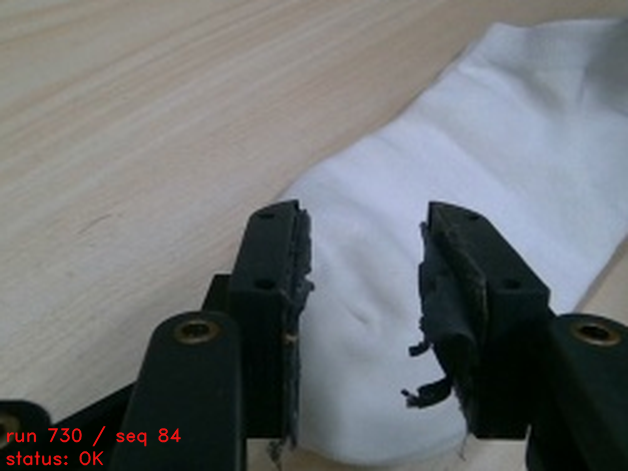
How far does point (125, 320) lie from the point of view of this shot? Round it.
13 cm.

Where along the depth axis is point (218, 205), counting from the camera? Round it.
16 cm.

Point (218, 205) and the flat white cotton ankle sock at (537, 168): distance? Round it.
11 cm.

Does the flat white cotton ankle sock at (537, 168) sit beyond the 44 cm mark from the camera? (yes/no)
No.

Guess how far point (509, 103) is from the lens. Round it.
19 cm.

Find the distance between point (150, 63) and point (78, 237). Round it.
7 cm.

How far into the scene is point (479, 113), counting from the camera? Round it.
19 cm.

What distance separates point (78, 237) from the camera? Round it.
14 cm.

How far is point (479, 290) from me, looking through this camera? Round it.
7 cm.

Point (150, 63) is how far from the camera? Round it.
18 cm.

